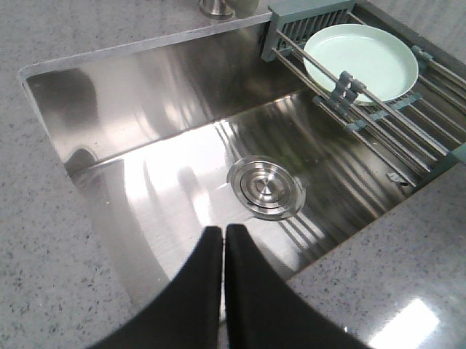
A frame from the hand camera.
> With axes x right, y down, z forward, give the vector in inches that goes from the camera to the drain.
(2.9, 2.0, 24.5)
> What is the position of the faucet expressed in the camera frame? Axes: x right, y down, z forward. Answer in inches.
(-0.3, -8.7, 21.3)
